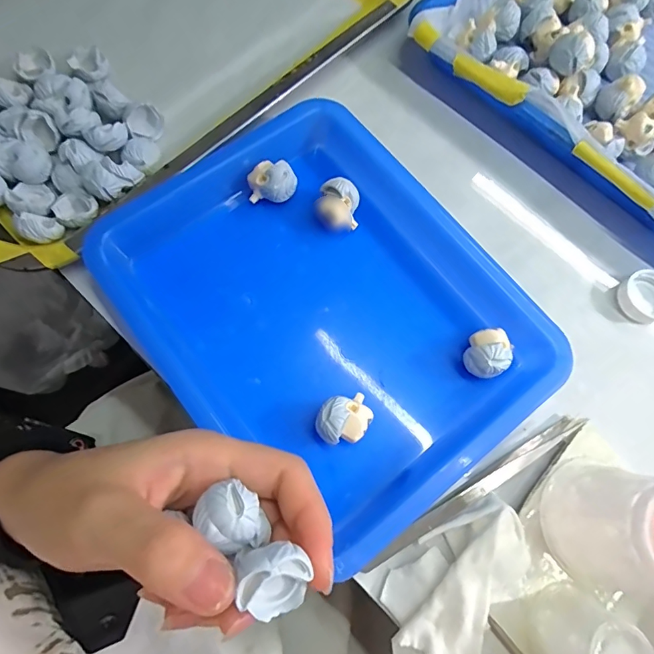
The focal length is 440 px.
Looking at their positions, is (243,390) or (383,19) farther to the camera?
(383,19)

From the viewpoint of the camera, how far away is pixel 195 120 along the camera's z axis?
0.962 ft

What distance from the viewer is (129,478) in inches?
6.13

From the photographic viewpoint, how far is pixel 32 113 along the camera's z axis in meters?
0.259

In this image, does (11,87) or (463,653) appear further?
(11,87)

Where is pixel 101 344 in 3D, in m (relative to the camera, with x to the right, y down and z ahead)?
(-0.451, 0.036, 0.890)

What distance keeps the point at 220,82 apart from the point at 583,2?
263mm

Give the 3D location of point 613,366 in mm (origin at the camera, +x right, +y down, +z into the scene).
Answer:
(166, 23, 257)

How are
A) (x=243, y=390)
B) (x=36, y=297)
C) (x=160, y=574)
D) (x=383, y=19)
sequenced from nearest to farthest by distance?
(x=160, y=574) < (x=243, y=390) < (x=383, y=19) < (x=36, y=297)

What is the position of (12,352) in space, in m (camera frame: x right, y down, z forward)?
(-0.612, 0.049, 0.864)

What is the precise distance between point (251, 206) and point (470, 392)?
16.9cm

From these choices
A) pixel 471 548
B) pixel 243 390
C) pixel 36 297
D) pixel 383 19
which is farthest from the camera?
pixel 36 297

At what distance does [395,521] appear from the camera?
0.202 m

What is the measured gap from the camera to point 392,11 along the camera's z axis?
31.0 centimetres

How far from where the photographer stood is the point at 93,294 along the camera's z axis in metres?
0.248

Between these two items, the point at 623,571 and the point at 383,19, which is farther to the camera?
the point at 383,19

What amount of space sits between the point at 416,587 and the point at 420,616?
1.2cm

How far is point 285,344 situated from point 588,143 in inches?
8.40

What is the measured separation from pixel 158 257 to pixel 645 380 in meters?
0.287

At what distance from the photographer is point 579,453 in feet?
0.755

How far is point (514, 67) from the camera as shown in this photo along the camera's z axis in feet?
0.966

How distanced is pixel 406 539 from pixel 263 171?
21.2 cm

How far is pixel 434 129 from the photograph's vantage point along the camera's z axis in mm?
307
